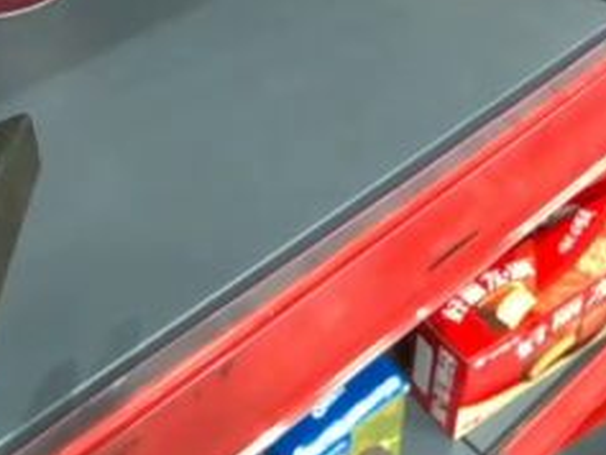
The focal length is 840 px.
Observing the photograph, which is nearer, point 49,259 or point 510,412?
point 49,259

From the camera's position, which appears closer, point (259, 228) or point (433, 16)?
point (259, 228)

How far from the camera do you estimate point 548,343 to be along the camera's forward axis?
0.663 meters

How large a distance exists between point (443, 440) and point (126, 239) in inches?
18.40

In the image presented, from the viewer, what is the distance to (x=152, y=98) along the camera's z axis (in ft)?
1.012

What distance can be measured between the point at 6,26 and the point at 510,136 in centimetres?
20.0

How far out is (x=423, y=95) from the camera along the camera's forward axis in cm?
30.9

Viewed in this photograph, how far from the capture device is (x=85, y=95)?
1.014 feet

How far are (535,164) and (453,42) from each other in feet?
0.191

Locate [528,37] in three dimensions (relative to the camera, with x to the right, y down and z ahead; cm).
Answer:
(8.7, -7.4, 33.1)

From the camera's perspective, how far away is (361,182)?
281mm

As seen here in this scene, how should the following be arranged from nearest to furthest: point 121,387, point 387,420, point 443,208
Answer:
point 121,387 < point 443,208 < point 387,420

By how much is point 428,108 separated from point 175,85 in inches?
3.65

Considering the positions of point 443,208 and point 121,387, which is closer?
point 121,387

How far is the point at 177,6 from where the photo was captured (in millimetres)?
344

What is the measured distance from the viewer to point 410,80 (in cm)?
31.5

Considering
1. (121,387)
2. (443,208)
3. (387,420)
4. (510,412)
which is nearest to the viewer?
(121,387)

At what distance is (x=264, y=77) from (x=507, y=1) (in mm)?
108

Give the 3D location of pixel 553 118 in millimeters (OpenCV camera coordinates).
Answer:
(91, -40, 314)

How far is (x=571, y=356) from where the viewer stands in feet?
2.354

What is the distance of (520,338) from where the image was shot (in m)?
0.623

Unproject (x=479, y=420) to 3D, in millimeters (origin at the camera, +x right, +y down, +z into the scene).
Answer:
(137, 151, 676)

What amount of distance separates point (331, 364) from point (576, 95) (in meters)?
0.142
